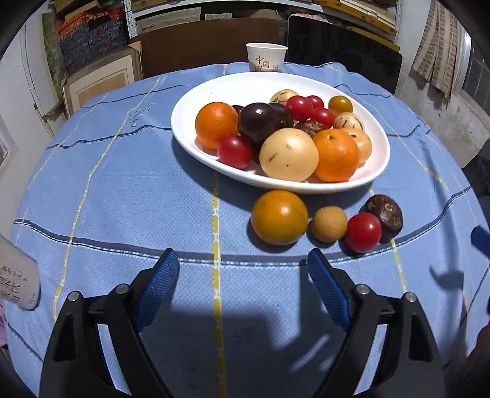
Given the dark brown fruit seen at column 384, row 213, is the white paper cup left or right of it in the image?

left

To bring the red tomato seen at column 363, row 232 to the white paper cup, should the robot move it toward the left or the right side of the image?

left

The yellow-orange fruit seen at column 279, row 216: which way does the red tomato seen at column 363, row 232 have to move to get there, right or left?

left

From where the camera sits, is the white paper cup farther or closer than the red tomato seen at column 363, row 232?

farther

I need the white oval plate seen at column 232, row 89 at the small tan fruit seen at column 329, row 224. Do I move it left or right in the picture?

right

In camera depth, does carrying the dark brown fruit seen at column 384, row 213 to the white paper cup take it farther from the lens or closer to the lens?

farther

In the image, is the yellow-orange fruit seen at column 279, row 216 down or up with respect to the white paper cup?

down

